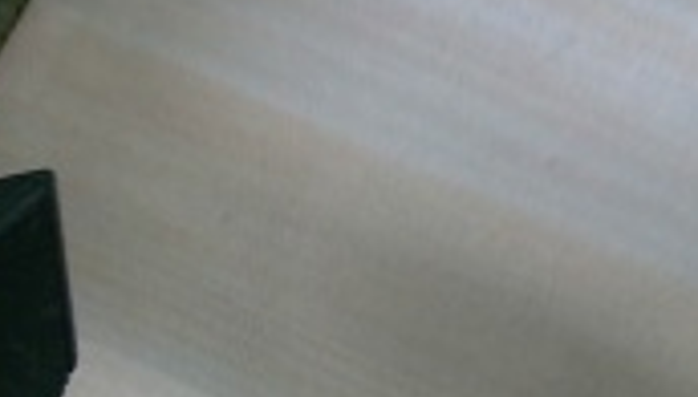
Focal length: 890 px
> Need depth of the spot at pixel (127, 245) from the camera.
Depth: 15.6 centimeters.
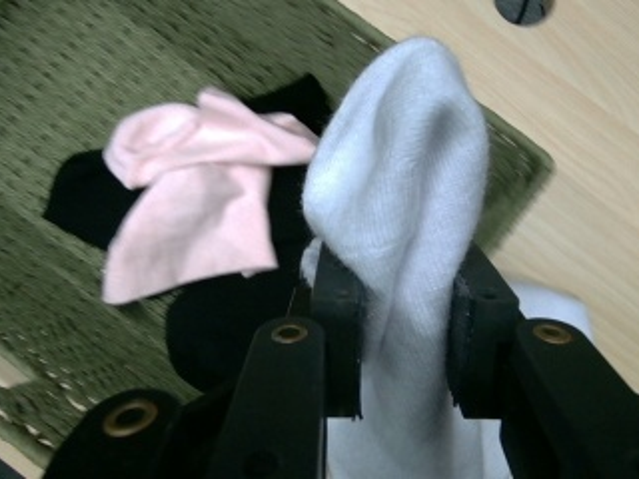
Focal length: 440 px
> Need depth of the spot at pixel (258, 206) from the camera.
Depth: 30.1 centimeters.
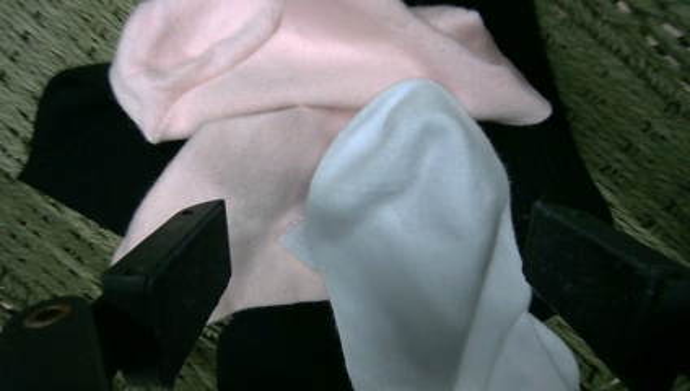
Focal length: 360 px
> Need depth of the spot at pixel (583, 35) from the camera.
Depth: 13.2 centimeters.
